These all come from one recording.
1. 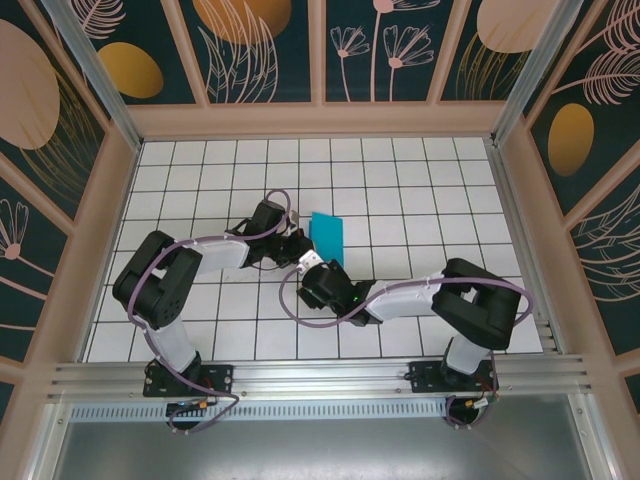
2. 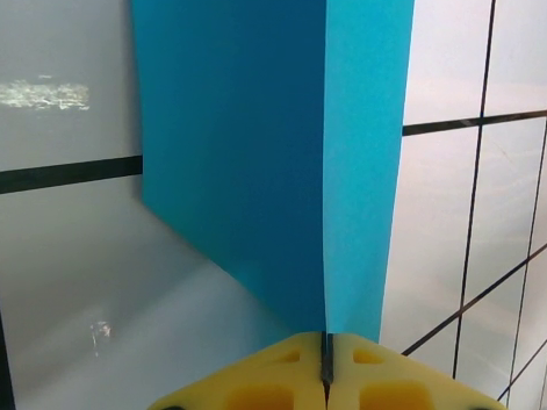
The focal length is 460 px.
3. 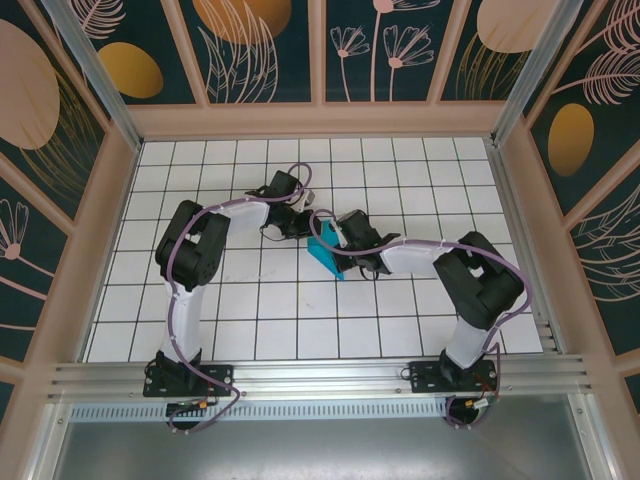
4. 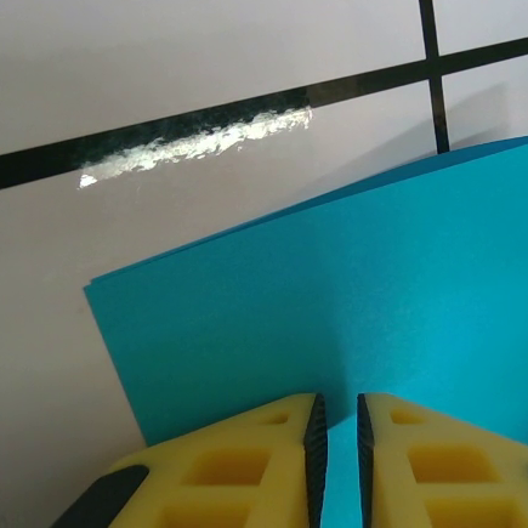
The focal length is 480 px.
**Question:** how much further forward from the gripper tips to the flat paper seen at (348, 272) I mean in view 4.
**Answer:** 0.8 cm

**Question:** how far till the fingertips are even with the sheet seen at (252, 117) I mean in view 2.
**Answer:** 1.1 cm

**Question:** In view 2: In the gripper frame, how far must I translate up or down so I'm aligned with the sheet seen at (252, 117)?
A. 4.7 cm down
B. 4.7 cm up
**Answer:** B

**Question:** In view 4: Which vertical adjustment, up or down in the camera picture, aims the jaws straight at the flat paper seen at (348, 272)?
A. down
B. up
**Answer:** B

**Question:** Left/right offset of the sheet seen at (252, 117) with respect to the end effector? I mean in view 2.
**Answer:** 1.4 cm left

